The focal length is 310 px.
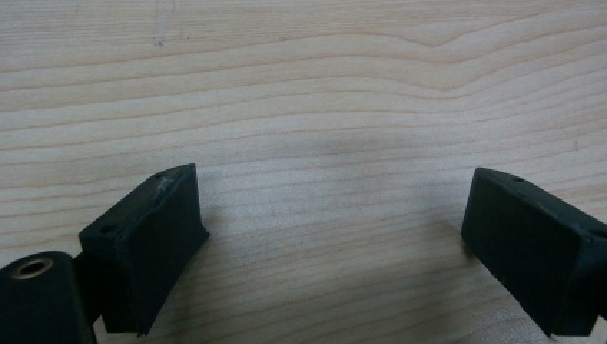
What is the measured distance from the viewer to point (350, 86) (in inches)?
5.00

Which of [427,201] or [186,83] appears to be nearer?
[427,201]

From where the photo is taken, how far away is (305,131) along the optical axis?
117mm

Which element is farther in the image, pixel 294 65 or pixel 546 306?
pixel 294 65

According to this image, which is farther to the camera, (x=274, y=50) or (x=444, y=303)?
(x=274, y=50)

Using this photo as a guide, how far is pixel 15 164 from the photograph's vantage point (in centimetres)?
11.1

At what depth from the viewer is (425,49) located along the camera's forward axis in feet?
0.448

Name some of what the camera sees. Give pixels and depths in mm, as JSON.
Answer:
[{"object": "table", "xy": [301, 86], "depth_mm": 127}]

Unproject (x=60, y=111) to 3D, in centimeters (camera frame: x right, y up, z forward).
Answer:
(-9.5, 2.4, 12.1)

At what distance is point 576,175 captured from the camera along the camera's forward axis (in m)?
0.109

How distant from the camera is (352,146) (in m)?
0.115

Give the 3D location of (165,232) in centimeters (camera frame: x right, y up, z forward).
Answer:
(-3.0, -1.3, 6.8)

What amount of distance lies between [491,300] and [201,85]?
0.418ft

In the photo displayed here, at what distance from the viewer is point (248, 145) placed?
11.5 centimetres

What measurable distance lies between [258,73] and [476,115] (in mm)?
89

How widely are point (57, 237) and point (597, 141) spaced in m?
0.193

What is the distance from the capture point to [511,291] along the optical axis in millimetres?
69

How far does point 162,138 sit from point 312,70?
0.216 ft
